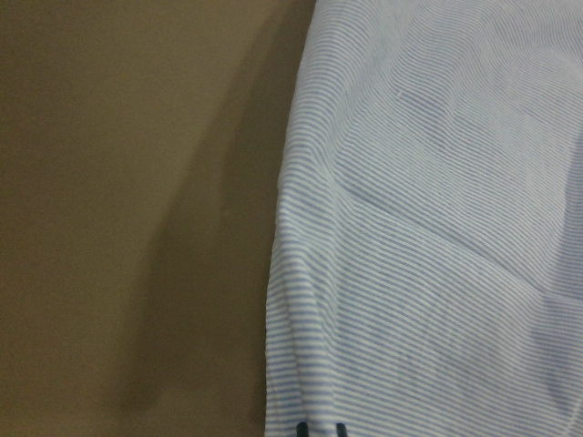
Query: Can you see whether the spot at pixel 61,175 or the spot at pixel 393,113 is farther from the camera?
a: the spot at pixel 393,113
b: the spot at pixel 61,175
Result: a
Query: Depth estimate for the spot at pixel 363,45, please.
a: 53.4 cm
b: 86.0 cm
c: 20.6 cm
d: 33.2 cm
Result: c
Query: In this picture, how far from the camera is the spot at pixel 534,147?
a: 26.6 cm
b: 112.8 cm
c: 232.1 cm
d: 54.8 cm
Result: a
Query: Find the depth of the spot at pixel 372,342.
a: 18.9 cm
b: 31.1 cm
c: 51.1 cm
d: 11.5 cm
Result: a
